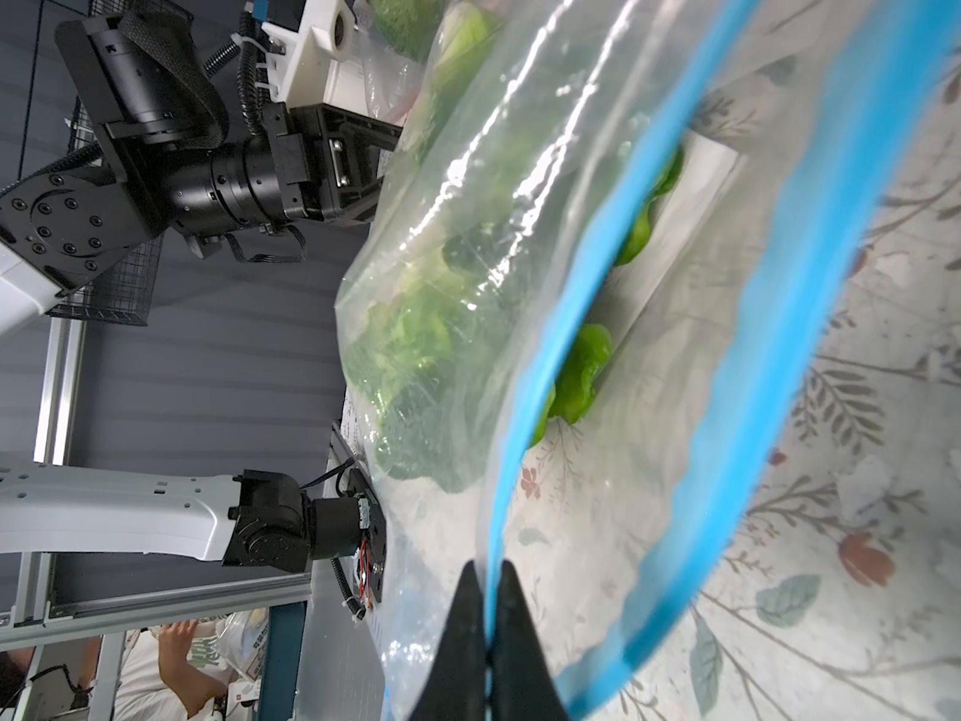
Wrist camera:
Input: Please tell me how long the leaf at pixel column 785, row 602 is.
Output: ~2.0cm.
